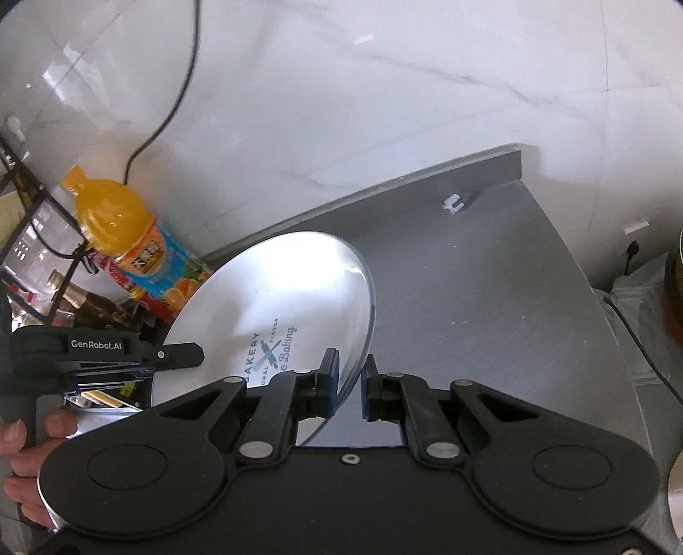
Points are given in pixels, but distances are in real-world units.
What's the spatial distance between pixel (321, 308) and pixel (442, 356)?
About 148 millimetres, straight-line.
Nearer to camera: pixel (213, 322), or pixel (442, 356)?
Going with pixel (213, 322).
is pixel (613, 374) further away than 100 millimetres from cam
Yes
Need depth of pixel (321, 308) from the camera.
184 millimetres or so.
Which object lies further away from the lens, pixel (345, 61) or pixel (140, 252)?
Pixel (140, 252), I'd say.
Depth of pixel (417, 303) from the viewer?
Estimated at 319 millimetres.
